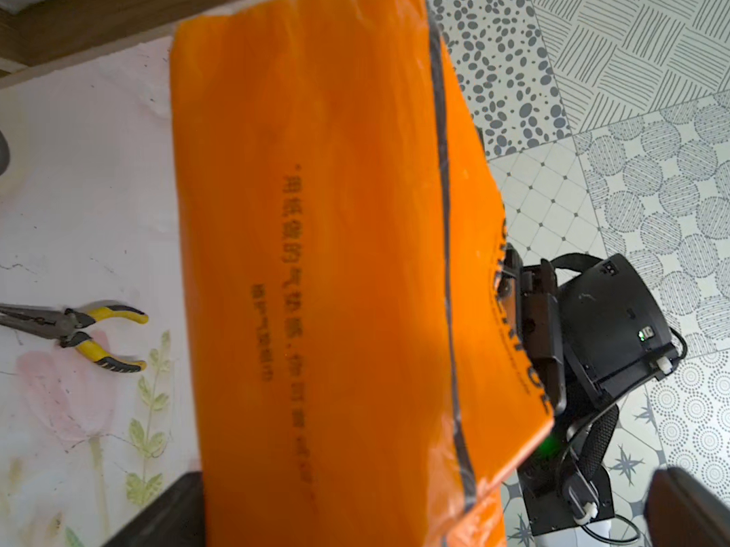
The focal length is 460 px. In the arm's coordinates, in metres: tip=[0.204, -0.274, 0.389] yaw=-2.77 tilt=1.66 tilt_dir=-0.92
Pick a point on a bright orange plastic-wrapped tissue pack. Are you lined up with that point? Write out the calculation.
Bright orange plastic-wrapped tissue pack: pixel (371, 402)
Going straight down, the gripper lands at: (433, 495)
Gap right in the picture ≈ -0.028 m
Gap up in the picture ≈ -0.011 m (as if seen from straight overhead; perspective puts the point's pixel above the landing spot)
Picture right, in the arm's axes = (cos(yaw), sin(yaw)) = (cos(-2.77), sin(-2.77)) = (-0.932, -0.363)
Picture up, in the arm's axes = (-sin(yaw), cos(yaw)) = (0.363, -0.932)
Move = gap right × picture right + gap up × picture up = -0.028 × (-0.932, -0.363) + (-0.011) × (0.363, -0.932) = (0.022, 0.020) m
Goal = tip + move = (0.204, -0.274) + (0.022, 0.020) = (0.226, -0.254) m
Length of the move = √(0.022² + 0.020²) = 0.030 m
Lined up (within 0.02 m)? 0.030 ≥ 0.02, so no
